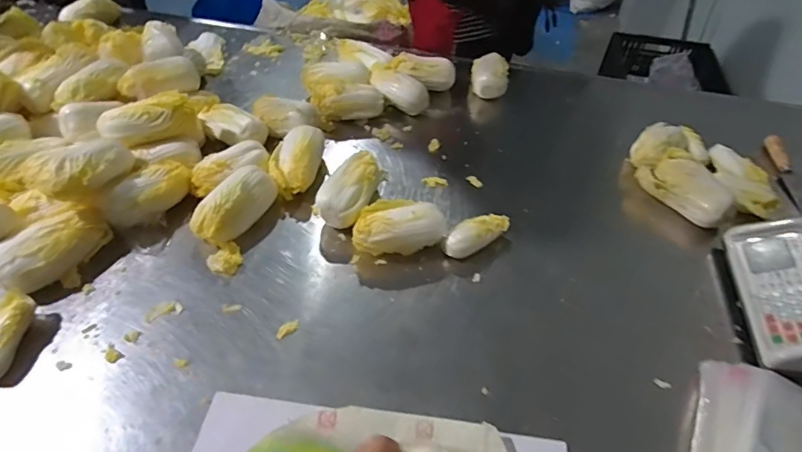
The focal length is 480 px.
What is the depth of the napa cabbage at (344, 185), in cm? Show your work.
Edge pixels: (374, 156), (324, 221)
True size ~ 13.7 cm
Apparent size = sqrt((374 - 324)**2 + (221 - 156)**2) = 82 px
Distance from the camera = focal length * true size / apparent size = 480 * 13.7 / 82 = 80.2 cm
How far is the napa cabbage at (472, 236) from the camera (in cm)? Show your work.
Edge pixels: (445, 254), (503, 215)
True size ~ 11.4 cm
Apparent size = sqrt((503 - 445)**2 + (254 - 215)**2) = 70 px
Distance from the camera = focal length * true size / apparent size = 480 * 11.4 / 70 = 78.2 cm
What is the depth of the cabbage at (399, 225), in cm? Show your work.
Edge pixels: (352, 228), (448, 228)
True size ~ 15.1 cm
Apparent size = 448 - 352 = 96 px
Distance from the camera = focal length * true size / apparent size = 480 * 15.1 / 96 = 75.5 cm
